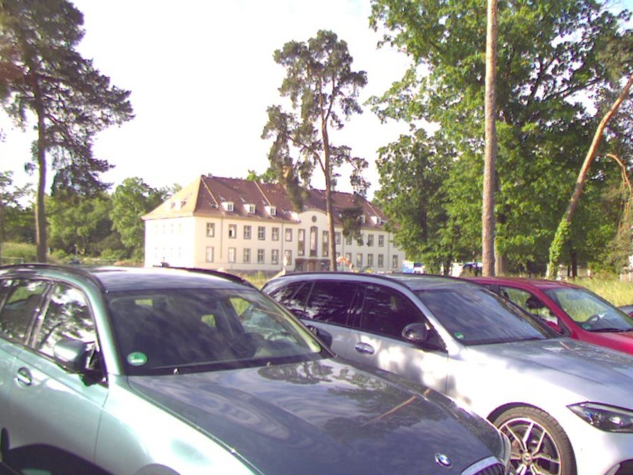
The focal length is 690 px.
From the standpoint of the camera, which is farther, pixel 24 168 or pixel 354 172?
pixel 354 172

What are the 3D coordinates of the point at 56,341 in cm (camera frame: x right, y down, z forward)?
(-153, 59, 404)

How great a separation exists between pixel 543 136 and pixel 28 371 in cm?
4977

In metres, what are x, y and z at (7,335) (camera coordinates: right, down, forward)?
(-1.93, 0.59, 4.29)

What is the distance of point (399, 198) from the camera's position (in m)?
75.0

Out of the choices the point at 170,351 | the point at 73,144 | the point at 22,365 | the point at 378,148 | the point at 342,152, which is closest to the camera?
the point at 22,365

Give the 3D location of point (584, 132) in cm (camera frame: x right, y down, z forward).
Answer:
(2071, -782, 5347)

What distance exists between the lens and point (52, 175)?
47300mm

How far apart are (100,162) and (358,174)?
74.6 feet

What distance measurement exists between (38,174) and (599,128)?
1467 inches

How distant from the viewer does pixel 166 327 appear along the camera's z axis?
483cm

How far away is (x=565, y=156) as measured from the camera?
54254 mm

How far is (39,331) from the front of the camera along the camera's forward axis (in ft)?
13.3

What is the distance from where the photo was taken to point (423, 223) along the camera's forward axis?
78.4 m

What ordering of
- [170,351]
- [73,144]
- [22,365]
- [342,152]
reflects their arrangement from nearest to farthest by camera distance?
1. [22,365]
2. [170,351]
3. [73,144]
4. [342,152]

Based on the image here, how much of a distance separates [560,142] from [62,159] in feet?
118

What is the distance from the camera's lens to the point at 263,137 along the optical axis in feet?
193

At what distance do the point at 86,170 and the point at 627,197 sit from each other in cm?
3692

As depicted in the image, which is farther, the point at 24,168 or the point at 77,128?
the point at 77,128

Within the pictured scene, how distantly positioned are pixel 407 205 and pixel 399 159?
4889 mm

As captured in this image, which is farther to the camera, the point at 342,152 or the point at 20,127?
the point at 342,152

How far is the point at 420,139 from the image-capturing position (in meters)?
80.3

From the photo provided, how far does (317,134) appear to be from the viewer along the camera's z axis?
62.3 metres
